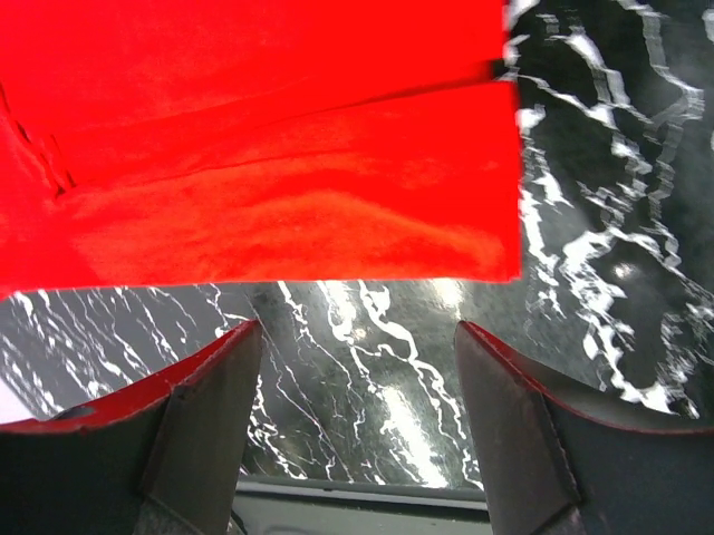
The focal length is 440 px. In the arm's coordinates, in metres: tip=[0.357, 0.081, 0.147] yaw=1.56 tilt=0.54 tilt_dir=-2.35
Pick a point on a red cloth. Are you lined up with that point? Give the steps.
Red cloth: at (237, 139)
Spot straight below the gripper: (446, 206)
Offset right in the picture ≈ -0.140 m
Offset up in the picture ≈ 0.028 m
Picture right, in the arm's axes = (cos(yaw), sin(yaw)) = (cos(1.56), sin(1.56)) = (0.011, 1.000)
Picture up, in the arm's axes = (-sin(yaw), cos(yaw)) = (-1.000, 0.011)
Move = offset right × picture right + offset up × picture up = -0.140 × (0.011, 1.000) + 0.028 × (-1.000, 0.011) = (-0.030, -0.140) m
New position = tip + move = (0.357, 0.081) + (-0.030, -0.140) = (0.327, -0.059) m
Distance to move = √((-0.030)² + (-0.140)²) = 0.143 m
Lined up (within 0.02 m)? 0.143 ≥ 0.02, so no
